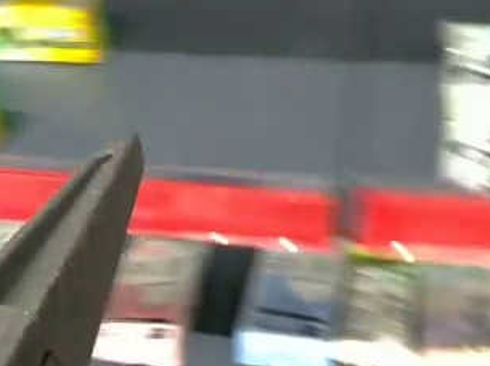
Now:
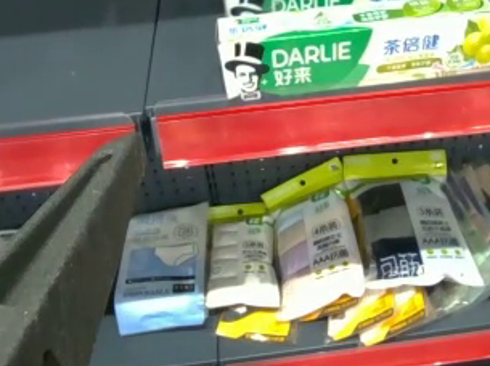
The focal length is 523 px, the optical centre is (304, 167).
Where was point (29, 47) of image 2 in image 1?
[227, 74]
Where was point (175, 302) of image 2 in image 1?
[300, 344]
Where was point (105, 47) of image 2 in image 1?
[308, 88]
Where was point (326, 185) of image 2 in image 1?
hidden
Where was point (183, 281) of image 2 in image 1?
[312, 323]
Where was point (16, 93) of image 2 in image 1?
[212, 129]
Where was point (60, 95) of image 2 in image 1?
[258, 140]
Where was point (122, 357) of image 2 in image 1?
out of view
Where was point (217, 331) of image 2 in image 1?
out of view
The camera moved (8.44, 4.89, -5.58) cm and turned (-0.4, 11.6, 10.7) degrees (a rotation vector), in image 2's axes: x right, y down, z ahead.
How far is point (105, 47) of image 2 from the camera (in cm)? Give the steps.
Same point in image 1: (308, 88)
Lens distortion: small
With the camera's turn undone = (308, 88) rotated by (0.4, -11.6, -10.7) degrees = (186, 93)
Disparity in x = 186 - 105 = 81 px
Pixels from centre = 186 - 304 = -118 px
Depth = (focal length * move right - pixels from centre * move ahead) / disparity = (523 * 8.44 - (-118) * (-5.58)) / 81 = (4414.12 - 658.44) / 81 = 3755.68 / 81 = 46.4 cm
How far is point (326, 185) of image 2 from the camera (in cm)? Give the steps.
Same point in image 1: hidden, so can't triangulate
Depth by eye: about 80.6 cm
